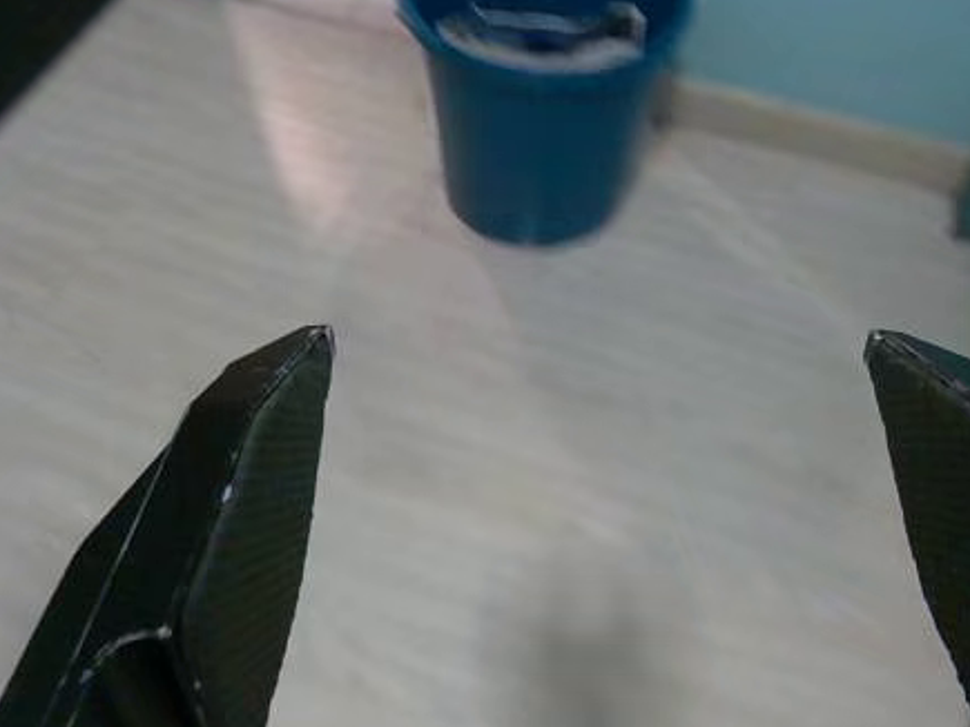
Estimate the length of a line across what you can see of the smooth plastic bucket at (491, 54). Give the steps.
Real size ≈ 23.6 cm
Edge pixels: (404, 23), (647, 111)
Size in pixels = √((647 − 404)² + (111 − 23)²) = 258 px
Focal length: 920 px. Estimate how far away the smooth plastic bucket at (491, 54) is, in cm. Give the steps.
Depth = focal length × real size / size in pixels = 920 × 23.6 / 258 = 84.2 cm
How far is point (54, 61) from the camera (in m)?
1.154
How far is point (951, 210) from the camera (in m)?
1.016
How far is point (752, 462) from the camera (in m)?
0.827
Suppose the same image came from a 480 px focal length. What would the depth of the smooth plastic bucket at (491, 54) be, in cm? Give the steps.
Depth = focal length × real size / size in pixels = 480 × 23.6 / 258 = 43.9 cm
